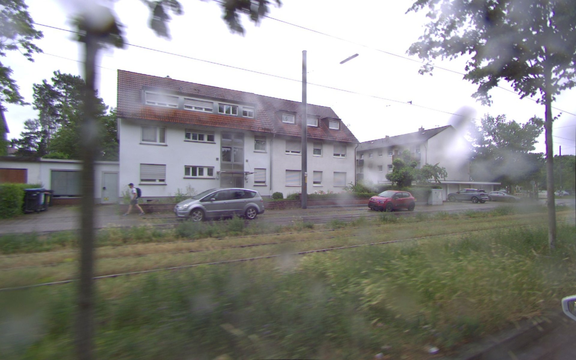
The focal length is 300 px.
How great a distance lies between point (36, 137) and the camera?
160 feet

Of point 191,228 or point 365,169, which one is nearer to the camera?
point 191,228

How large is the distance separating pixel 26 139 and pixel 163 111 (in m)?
39.8

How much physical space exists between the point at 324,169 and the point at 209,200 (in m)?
16.9

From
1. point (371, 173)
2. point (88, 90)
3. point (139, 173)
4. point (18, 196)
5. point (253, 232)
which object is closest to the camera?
point (88, 90)

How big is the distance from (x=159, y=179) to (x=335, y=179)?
16769 mm

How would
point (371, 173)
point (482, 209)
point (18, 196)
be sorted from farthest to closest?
point (371, 173)
point (482, 209)
point (18, 196)

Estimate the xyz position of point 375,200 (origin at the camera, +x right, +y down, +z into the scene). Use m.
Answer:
(6.33, 1.34, 22.02)

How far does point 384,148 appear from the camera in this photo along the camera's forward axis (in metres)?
54.4

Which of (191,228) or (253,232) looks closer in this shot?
(191,228)

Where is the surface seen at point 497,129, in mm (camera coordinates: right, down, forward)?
(32566, -7930, 46441)

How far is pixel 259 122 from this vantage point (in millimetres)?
26466

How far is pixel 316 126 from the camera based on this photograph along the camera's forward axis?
3040 cm

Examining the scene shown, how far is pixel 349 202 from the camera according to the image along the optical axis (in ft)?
81.8

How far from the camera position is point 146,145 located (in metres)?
21.7

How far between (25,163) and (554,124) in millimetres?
26233

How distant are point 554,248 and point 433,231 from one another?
5.49 m

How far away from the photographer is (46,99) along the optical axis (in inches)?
1950

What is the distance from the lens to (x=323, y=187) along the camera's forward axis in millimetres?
29682

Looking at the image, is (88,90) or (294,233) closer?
(88,90)

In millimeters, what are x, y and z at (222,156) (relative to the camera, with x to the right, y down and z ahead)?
(-6814, -2474, 29655)

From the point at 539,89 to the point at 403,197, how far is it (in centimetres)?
1743

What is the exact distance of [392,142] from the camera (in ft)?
170
